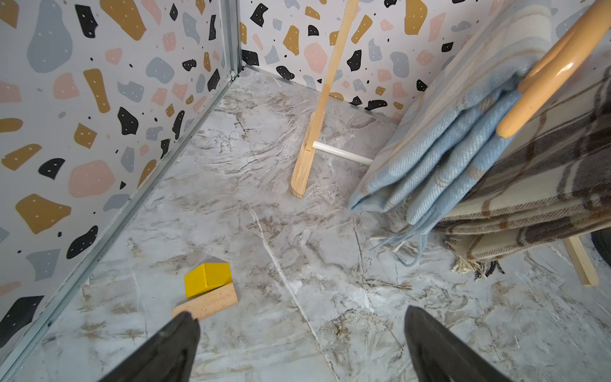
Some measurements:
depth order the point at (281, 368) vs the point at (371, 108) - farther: The point at (371, 108)
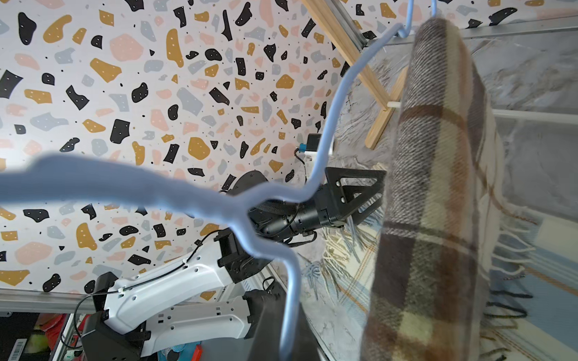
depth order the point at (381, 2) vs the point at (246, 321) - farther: The point at (381, 2)
